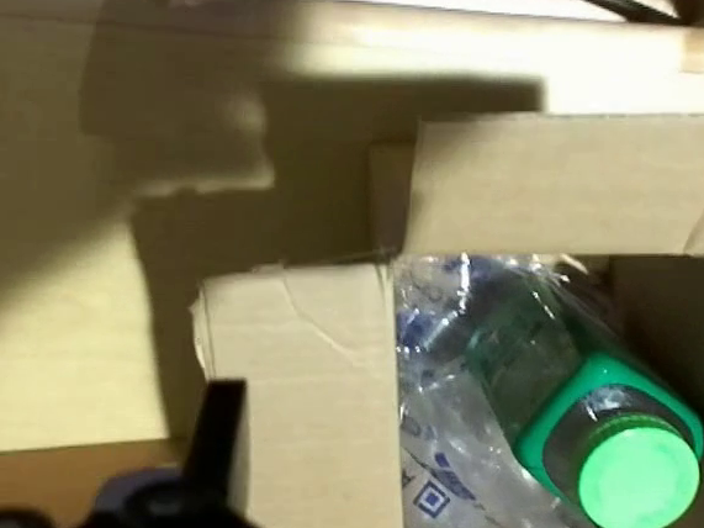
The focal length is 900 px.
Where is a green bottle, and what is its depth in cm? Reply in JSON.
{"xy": [601, 427], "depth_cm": 43.4}
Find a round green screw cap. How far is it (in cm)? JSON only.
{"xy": [639, 479], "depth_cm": 43.2}
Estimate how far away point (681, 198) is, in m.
0.351
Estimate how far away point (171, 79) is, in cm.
60.0
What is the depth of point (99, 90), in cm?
60.5
